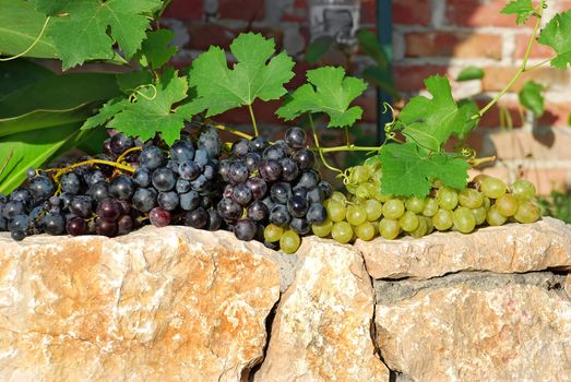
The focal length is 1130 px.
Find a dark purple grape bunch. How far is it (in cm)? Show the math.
Position in the image: (272, 187)
Endpoints: (217, 207), (316, 170)
Span in the image = √((316 − 217)² + (207 − 170)²) = 106 px
True span ≈ 8.7 cm
Depth = focal length × true span / span in the image = 1130 × 8.7 / 106 = 92.7 cm
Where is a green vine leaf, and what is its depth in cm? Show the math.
Position in the image: (241, 74)
Endpoints: (190, 85), (290, 59)
Span in the image = √((290 − 190)² + (85 − 59)²) = 103 px
True span ≈ 9.1 cm
Depth = focal length × true span / span in the image = 1130 × 9.1 / 103 = 99.8 cm
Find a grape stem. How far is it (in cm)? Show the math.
Position in the image: (88, 163)
Endpoints: (44, 170), (135, 168)
Span in the image = √((135 − 44)² + (170 − 168)²) = 91 px
True span ≈ 7.6 cm
Depth = focal length × true span / span in the image = 1130 × 7.6 / 91 = 94.4 cm
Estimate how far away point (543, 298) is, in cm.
97.1
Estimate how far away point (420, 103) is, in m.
0.996
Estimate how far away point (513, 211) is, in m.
0.972
